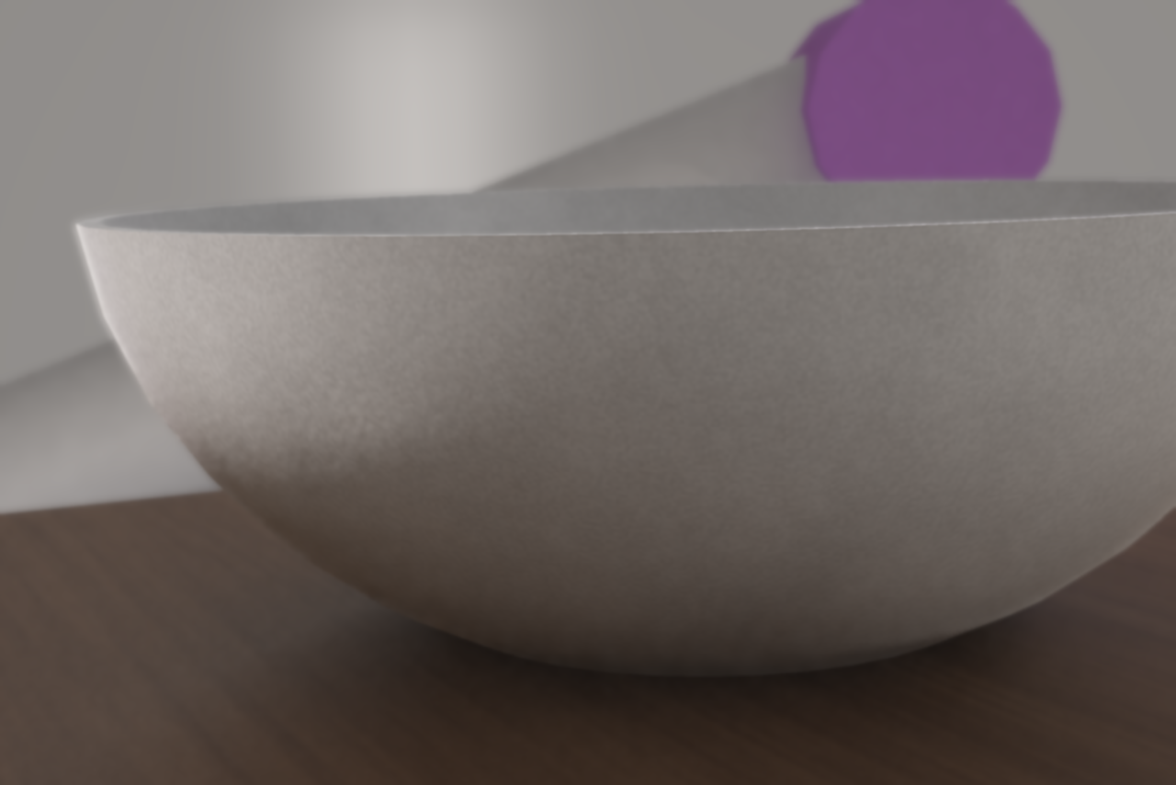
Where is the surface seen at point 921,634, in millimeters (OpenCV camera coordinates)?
(43, 31, 242)

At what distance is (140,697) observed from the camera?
24.9 centimetres

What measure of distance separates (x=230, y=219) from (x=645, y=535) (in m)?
0.136

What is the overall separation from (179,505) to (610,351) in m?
0.205

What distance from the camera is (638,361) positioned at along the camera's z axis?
19.9 centimetres

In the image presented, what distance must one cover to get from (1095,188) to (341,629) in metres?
0.154

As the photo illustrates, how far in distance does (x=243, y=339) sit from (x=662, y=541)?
54 millimetres

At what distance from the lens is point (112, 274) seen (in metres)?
0.240

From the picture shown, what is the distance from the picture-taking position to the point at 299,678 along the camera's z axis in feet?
0.839

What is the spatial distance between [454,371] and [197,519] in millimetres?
176

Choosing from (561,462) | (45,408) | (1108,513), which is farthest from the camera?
(45,408)

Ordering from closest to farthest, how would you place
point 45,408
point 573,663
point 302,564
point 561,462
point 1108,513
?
point 561,462 < point 1108,513 < point 573,663 < point 302,564 < point 45,408

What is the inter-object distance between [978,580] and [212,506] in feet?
0.643

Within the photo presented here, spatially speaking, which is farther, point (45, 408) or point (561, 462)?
point (45, 408)

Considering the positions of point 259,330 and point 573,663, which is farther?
point 573,663

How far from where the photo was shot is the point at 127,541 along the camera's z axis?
1.142 ft

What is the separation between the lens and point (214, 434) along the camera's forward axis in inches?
9.31

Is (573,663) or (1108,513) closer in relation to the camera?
(1108,513)

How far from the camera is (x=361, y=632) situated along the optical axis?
0.915ft

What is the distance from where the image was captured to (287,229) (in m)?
0.334

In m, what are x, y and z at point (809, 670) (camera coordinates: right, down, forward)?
(0.030, 0.037, 0.252)

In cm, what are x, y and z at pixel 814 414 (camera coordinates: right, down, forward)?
(2.4, 0.2, 20.1)

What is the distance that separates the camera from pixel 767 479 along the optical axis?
0.206 meters
